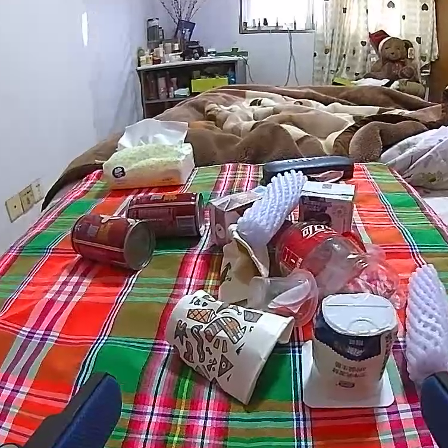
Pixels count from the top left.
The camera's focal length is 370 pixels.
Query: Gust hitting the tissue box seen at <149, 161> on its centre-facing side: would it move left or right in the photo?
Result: left
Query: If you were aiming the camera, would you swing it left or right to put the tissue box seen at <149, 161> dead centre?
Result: left
